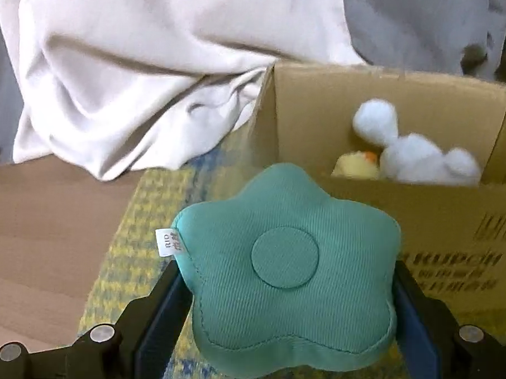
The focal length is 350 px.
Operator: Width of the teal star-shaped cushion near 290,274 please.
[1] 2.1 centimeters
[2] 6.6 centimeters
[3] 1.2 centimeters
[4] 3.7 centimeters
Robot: [2] 6.6 centimeters
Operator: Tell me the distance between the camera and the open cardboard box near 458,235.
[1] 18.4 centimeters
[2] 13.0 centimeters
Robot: [1] 18.4 centimeters
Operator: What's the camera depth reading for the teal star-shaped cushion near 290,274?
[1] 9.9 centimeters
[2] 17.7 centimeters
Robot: [1] 9.9 centimeters
